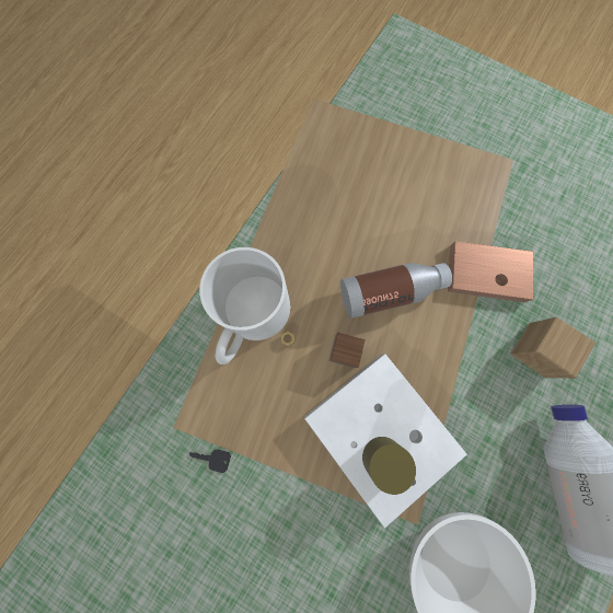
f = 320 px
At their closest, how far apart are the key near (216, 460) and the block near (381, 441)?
3.8 inches

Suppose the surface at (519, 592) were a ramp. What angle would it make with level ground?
70°

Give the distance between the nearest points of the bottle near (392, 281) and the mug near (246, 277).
2.6 inches

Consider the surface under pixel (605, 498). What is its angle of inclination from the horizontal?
15°

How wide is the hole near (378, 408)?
0.4 inches

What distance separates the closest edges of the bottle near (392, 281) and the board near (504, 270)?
0.3 inches

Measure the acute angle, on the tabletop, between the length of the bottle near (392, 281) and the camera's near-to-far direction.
77°

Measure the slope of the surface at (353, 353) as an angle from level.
0°

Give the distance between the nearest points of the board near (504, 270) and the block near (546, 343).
1.1 inches

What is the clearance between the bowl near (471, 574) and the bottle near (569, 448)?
2.2 inches

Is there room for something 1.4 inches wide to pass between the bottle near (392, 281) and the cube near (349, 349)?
No

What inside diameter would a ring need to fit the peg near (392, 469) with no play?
1.8 inches

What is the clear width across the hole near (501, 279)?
0.6 inches

